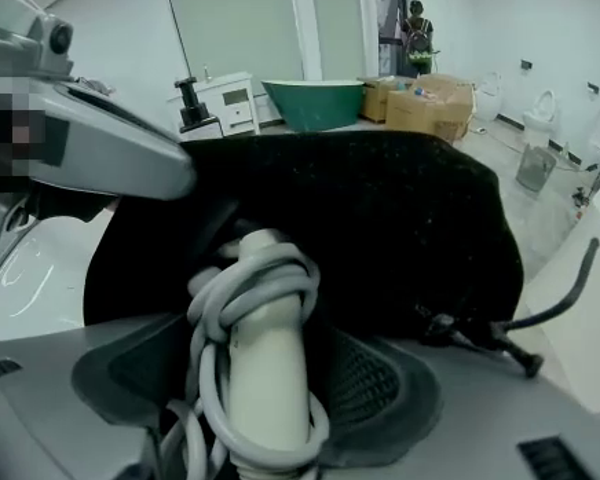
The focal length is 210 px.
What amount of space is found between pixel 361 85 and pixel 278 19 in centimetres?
140.4

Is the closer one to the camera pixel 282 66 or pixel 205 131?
pixel 205 131

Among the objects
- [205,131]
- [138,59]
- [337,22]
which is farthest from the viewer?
[337,22]

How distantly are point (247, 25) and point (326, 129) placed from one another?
1.746 metres

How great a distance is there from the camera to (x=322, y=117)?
7.351ft

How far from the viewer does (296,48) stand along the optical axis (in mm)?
2162

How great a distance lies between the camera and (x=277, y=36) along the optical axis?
6.470 feet

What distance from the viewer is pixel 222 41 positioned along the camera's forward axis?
1813 millimetres

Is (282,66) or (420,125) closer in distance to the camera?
(420,125)

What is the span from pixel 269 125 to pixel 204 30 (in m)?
1.576

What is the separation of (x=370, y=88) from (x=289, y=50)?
47.81 inches

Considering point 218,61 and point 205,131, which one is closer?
point 205,131

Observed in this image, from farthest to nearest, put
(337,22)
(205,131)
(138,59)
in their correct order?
(337,22) → (138,59) → (205,131)

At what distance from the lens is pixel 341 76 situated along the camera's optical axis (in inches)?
100.41

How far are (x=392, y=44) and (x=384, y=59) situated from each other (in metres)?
0.313

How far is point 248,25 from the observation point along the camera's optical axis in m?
1.767

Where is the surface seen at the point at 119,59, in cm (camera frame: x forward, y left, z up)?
(138.7, 218.6, 226.6)

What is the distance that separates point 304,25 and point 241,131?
66.08 inches

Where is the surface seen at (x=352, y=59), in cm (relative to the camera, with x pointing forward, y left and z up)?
(242.1, -91.3, 255.9)

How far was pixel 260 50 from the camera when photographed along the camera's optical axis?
2.042 metres

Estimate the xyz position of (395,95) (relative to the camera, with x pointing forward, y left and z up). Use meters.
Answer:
(1.937, -1.122, 1.514)

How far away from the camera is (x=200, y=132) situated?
0.276 meters

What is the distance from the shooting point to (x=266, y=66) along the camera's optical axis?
2.218 m
